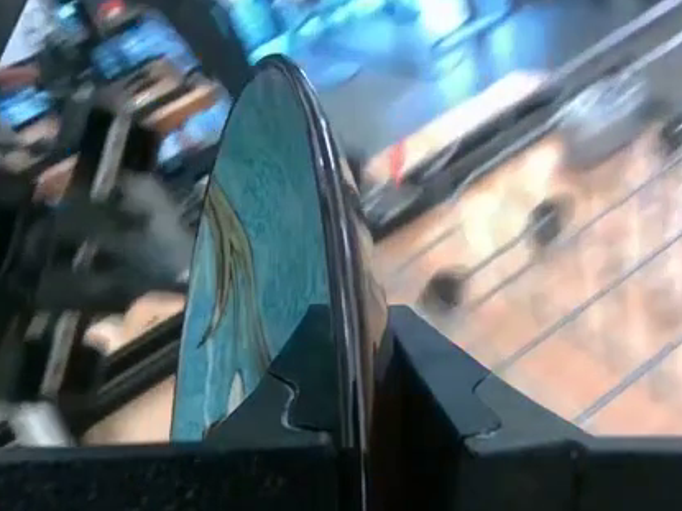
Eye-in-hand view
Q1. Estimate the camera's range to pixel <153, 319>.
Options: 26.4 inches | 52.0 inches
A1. 26.4 inches

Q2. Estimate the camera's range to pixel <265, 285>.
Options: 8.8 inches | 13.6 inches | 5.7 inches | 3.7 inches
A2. 5.7 inches

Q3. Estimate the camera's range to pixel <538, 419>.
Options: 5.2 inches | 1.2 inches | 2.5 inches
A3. 2.5 inches

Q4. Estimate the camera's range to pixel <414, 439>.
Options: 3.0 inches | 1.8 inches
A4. 3.0 inches

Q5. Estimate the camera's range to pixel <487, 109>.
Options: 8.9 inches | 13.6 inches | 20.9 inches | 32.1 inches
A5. 32.1 inches

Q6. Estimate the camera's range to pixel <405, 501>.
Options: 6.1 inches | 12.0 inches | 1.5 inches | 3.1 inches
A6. 3.1 inches

